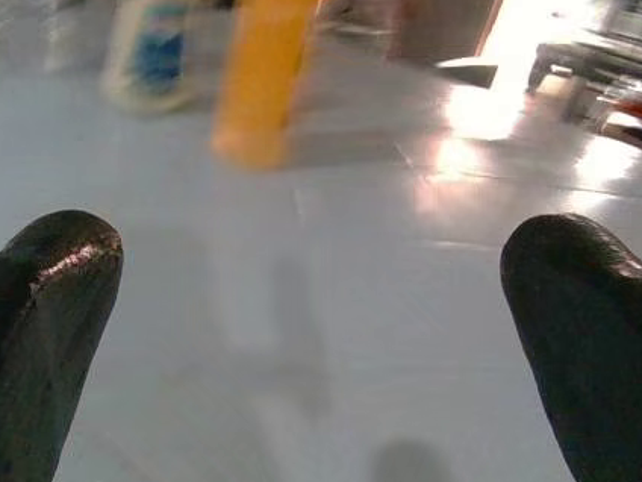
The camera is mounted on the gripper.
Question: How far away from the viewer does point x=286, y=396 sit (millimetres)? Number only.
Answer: 240

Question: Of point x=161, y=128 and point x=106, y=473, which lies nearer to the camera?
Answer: point x=106, y=473

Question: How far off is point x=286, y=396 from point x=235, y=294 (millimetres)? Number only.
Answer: 63

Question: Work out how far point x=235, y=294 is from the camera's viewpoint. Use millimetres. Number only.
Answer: 285

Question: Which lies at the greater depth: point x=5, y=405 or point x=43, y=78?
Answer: point x=43, y=78

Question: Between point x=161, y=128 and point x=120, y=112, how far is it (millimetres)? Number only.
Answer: 34

